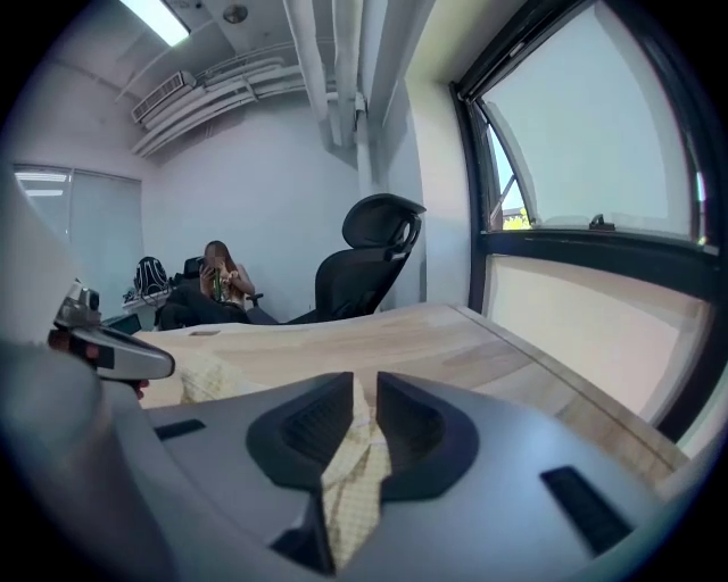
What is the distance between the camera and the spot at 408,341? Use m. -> Roughly 0.276 meters.
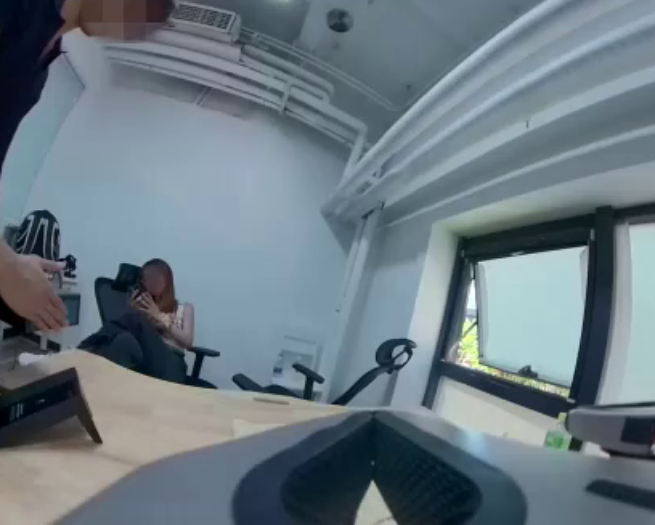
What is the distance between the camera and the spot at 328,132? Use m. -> Roughly 2.176 meters.
